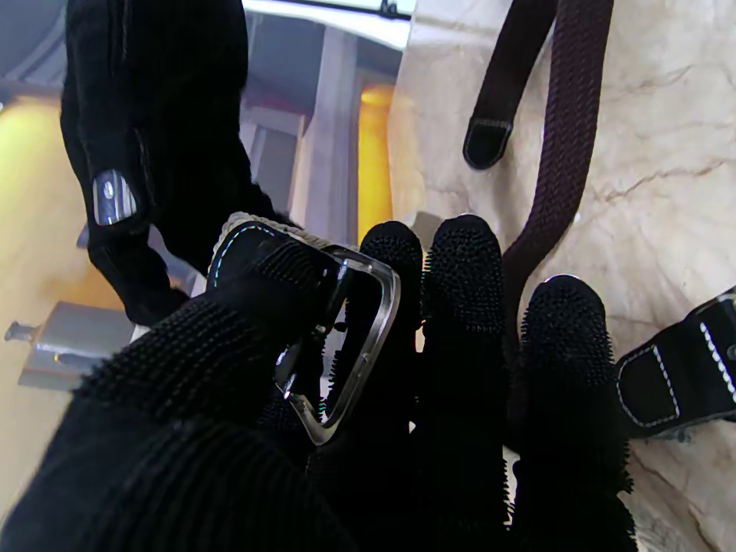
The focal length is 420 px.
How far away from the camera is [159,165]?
0.516ft

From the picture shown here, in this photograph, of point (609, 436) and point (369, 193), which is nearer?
point (609, 436)

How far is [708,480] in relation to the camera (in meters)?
0.149

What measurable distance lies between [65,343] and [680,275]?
0.518 meters

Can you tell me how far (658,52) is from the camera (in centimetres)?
19.5

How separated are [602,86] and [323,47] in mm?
788

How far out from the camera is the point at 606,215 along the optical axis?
0.707 ft

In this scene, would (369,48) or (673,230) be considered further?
(369,48)

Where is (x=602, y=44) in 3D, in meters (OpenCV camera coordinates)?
(0.123, -0.121, 0.227)

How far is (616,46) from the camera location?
0.727 ft

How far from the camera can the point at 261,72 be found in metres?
0.832

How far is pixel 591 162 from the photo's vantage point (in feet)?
0.751

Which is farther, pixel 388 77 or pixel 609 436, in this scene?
pixel 388 77

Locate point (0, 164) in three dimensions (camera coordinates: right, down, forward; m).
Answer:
(-0.498, -0.151, 0.546)

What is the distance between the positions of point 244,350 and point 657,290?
0.584 ft

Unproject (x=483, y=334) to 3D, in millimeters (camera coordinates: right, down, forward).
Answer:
(30, 15, 109)

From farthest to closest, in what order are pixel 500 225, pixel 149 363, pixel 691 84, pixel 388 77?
pixel 388 77 → pixel 500 225 → pixel 691 84 → pixel 149 363

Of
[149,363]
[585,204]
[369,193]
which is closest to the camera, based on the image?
[149,363]

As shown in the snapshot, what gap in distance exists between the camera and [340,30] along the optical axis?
0.914 meters

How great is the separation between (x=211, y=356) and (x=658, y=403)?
168 millimetres

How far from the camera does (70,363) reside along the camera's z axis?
41.6 cm

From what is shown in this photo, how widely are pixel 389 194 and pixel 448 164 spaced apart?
0.943 feet
